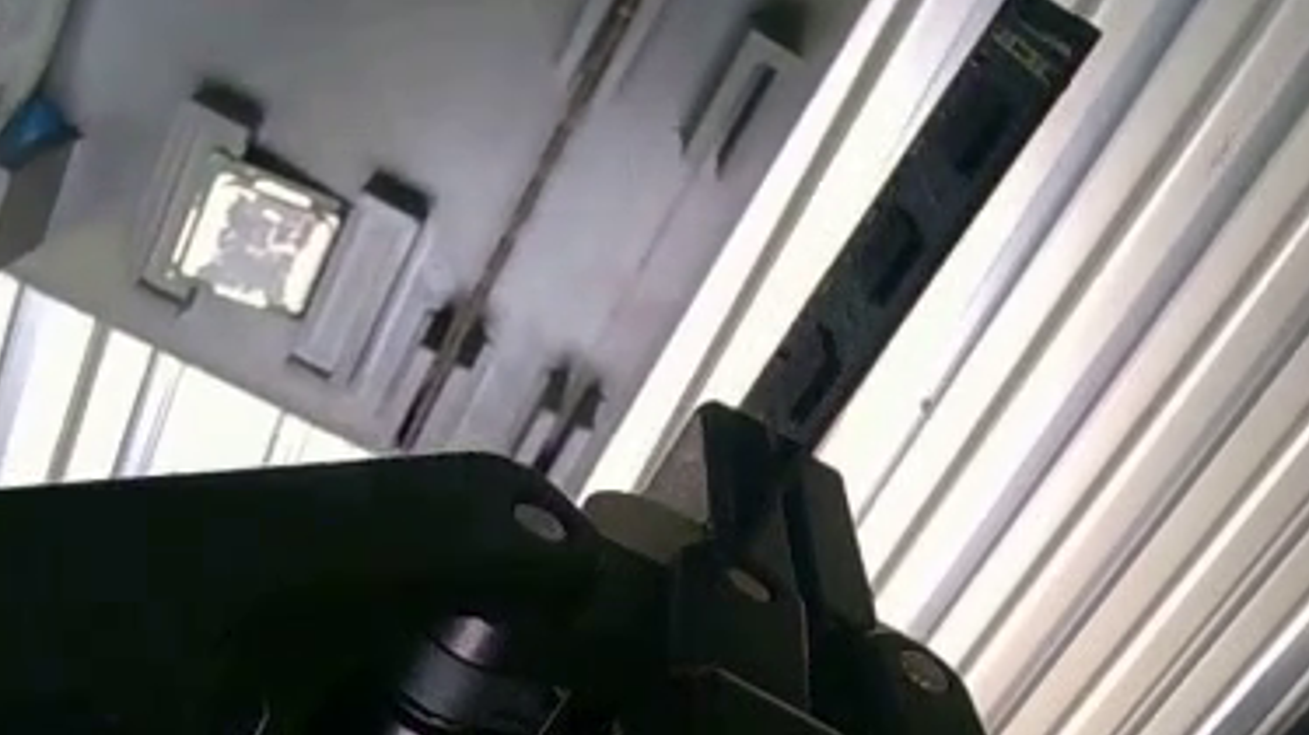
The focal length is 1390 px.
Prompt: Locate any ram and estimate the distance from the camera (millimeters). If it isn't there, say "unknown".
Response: (936,197), 141 millimeters

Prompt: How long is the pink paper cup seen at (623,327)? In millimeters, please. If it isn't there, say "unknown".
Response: unknown

